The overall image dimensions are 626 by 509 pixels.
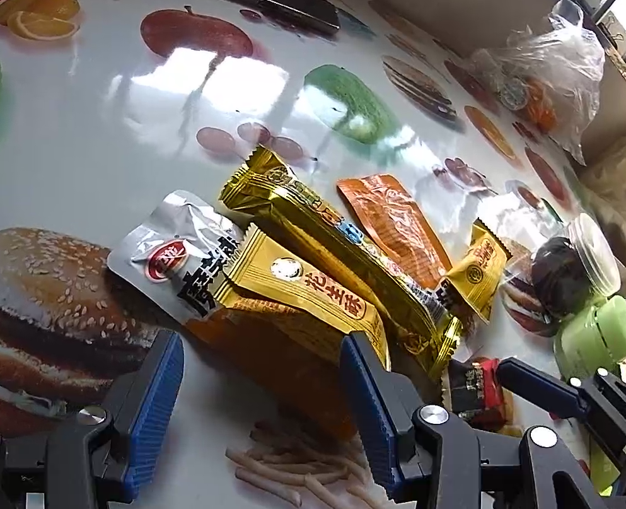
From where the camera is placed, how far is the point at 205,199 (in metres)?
0.169

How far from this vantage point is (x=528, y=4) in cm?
47.4

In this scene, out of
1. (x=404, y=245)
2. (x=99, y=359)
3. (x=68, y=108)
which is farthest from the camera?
(x=404, y=245)

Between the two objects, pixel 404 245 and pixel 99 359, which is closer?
pixel 99 359

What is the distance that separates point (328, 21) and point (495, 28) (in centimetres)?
39.1

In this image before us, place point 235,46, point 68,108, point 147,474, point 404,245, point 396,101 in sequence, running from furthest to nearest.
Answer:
point 396,101
point 235,46
point 404,245
point 68,108
point 147,474

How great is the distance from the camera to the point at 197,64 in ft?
0.707

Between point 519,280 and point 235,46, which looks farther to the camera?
point 519,280

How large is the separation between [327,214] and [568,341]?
218 mm

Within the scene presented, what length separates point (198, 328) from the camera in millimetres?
137

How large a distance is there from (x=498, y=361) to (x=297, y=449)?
0.133 metres

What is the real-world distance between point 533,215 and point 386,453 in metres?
0.343

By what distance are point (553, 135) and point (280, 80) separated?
1.590 ft

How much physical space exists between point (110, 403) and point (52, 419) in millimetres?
48

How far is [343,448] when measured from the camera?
0.145 metres

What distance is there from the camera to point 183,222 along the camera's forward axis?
0.154 metres

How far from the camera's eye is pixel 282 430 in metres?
0.138

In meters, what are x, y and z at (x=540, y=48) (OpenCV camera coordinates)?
(0.333, -0.280, 0.421)

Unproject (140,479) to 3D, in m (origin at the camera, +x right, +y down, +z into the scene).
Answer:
(-0.035, 0.050, 0.068)

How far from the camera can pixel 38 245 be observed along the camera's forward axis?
4.78 inches

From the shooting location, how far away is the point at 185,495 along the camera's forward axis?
0.359 feet

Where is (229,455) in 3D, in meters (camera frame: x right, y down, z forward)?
(-0.028, 0.072, 0.124)

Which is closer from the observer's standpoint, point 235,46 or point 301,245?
point 301,245
